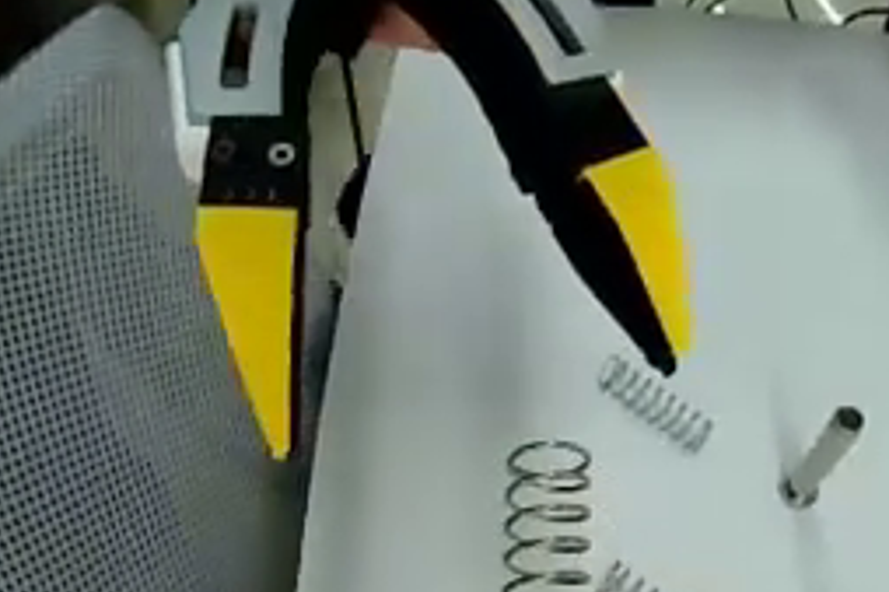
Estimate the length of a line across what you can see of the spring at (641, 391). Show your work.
Real size ≈ 5.4 cm
Endpoints: (606, 365), (704, 439)
Apparent size = sqrt((704 - 606)^2 + (439 - 365)^2) = 123 px
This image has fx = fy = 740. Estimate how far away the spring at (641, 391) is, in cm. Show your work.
Distance = focal length * real size / apparent size = 740 * 5.4 / 123 = 32.5 cm
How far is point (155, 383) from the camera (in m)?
0.254
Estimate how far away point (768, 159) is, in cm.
42.1
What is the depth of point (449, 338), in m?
0.335
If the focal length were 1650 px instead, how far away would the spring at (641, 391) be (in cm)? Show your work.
Distance = focal length * real size / apparent size = 1650 * 5.4 / 123 = 72.4 cm
